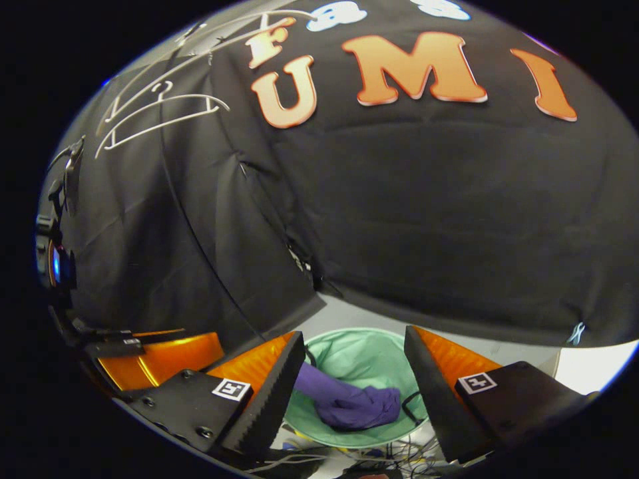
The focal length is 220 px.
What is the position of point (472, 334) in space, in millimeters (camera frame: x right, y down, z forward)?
(629, 457, 641)

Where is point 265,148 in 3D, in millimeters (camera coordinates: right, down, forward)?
(-257, -472, 879)

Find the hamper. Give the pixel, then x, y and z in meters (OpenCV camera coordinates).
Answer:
(359, 356), at (0.082, 0.298, 0.409)

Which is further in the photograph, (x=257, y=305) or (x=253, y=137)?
(x=257, y=305)

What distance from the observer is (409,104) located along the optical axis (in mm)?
441

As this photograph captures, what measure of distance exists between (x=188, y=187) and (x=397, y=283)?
1021 millimetres

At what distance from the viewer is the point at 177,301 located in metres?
0.793

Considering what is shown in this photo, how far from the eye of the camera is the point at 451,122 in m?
0.406

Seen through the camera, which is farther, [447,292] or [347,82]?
[447,292]

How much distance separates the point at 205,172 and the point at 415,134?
0.875 metres

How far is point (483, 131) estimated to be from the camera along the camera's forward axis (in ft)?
1.202

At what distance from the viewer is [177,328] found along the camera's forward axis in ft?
2.585

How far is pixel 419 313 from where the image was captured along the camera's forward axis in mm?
800

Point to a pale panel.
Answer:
[592,366]

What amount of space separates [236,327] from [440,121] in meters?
1.308

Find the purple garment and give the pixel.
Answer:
(350,405)

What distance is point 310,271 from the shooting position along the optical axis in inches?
45.03

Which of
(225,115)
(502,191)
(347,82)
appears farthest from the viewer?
(225,115)

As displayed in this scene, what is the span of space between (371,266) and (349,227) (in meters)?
0.205

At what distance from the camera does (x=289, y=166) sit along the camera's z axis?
0.840m
